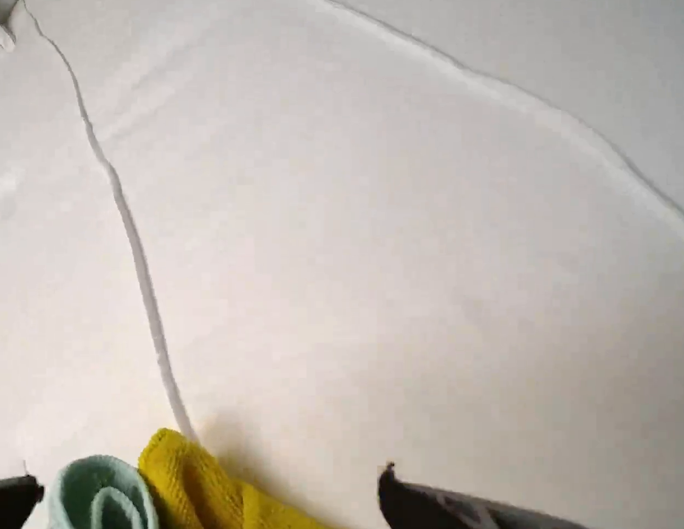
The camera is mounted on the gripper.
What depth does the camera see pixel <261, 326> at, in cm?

Approximately 26.0 cm.

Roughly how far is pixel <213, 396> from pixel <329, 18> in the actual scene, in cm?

Approximately 26.6 cm.

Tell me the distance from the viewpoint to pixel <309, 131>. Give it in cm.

I'd estimate 32.1 cm.

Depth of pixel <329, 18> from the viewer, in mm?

That's 374 mm.

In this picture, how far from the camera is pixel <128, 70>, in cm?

Somewhere near 53.3 cm.

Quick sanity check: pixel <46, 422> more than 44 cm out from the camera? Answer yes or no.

no

